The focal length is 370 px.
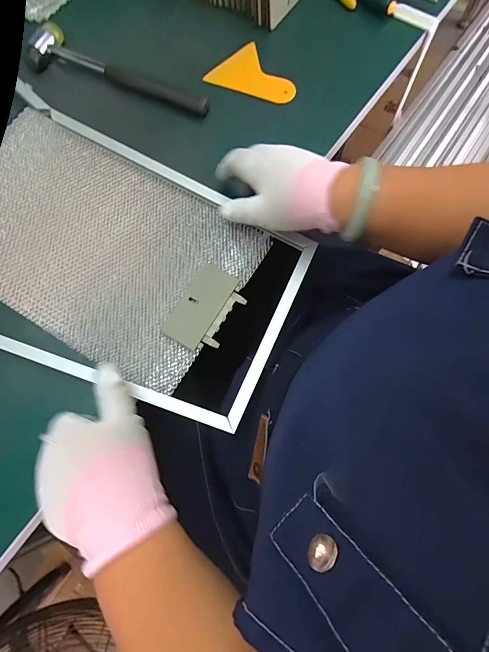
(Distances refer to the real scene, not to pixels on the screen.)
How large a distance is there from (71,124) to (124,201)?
0.108 metres

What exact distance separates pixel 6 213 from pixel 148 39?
1.214 ft

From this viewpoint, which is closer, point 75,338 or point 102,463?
point 102,463

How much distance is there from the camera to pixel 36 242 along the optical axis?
38.6 cm

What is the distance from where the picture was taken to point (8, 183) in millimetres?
413

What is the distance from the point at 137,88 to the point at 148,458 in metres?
0.419

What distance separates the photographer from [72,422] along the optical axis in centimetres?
27.7

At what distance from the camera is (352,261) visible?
0.444 metres

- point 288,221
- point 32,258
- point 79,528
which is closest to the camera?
point 79,528

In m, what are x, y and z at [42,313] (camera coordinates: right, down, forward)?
(-0.199, -0.012, 0.361)

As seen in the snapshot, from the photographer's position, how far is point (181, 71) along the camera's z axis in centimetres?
58.9

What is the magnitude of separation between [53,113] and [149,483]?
0.412 meters

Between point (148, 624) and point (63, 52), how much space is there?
59.5 centimetres

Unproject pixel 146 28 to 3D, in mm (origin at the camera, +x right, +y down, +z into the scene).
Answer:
(-146, -444, 550)

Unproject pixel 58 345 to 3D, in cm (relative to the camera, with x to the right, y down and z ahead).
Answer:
(-17.8, 1.9, 35.2)

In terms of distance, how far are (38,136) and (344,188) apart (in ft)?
1.189

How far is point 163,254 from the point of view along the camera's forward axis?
1.266ft

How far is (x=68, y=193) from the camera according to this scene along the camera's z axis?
1.330 feet

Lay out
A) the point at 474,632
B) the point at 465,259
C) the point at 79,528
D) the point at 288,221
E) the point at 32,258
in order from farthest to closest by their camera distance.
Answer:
the point at 32,258 > the point at 288,221 > the point at 79,528 > the point at 465,259 > the point at 474,632

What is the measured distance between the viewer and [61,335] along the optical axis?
1.168 feet

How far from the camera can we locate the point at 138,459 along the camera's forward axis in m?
0.258

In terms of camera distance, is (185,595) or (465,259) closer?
(465,259)

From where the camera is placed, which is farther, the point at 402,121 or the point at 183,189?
the point at 402,121
